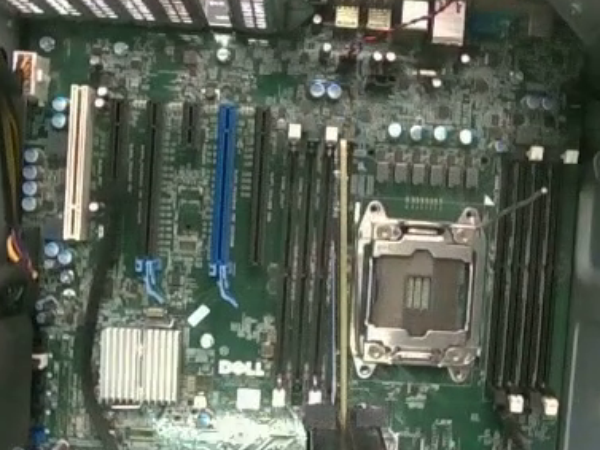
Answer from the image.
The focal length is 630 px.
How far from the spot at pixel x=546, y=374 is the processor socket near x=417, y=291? Around 9.1 cm.
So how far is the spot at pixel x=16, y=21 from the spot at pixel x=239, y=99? ~13.1 cm
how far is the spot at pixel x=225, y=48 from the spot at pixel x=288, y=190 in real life I'd say 8.9 cm.
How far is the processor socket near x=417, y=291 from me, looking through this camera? It's 36.3 cm away.
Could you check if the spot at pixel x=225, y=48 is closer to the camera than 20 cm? no
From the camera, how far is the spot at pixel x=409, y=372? I'd estimate 36.7 cm.
